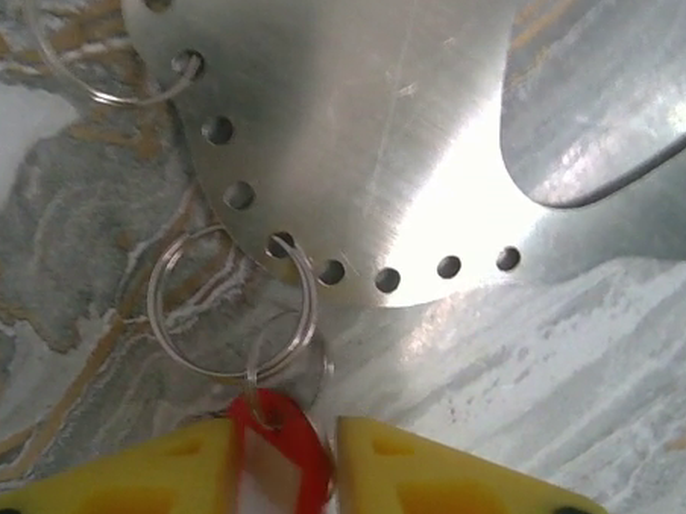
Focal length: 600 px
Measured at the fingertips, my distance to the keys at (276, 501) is 0.3 inches.
